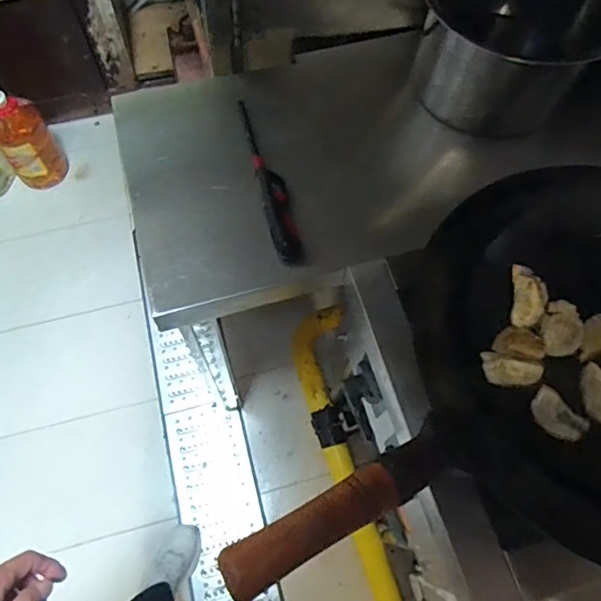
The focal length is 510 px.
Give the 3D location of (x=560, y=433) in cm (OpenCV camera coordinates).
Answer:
(27.1, 13.8, 56.2)

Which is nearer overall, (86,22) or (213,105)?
(213,105)

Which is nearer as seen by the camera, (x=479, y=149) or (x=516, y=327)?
(x=516, y=327)

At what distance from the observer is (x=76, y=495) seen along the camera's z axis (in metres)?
1.289

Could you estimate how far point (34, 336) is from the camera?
4.755 feet

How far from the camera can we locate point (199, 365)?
4.509 ft

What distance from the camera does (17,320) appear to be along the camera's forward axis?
1.469 m

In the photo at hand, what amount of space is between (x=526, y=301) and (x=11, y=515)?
1.297m

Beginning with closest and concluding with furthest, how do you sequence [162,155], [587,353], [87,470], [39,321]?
[587,353], [162,155], [87,470], [39,321]

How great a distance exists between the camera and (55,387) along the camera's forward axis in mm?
1409

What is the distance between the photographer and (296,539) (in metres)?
0.388

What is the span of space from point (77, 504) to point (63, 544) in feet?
0.296

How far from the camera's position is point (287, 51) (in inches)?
32.61

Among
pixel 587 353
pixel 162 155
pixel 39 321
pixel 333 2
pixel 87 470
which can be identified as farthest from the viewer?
pixel 39 321

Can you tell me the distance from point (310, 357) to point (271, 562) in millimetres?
830

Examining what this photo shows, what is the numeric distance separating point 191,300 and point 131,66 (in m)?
1.248

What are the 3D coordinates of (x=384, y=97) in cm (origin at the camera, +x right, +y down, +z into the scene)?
(13.8, -33.8, 83.6)

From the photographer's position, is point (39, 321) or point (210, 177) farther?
point (39, 321)

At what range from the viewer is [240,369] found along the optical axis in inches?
53.88

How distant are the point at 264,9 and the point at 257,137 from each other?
21.5cm

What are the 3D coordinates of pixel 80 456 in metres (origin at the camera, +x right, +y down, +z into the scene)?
(-0.572, 0.402, 1.326)

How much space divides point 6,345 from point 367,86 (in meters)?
1.226

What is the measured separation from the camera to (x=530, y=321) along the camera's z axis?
2.032ft
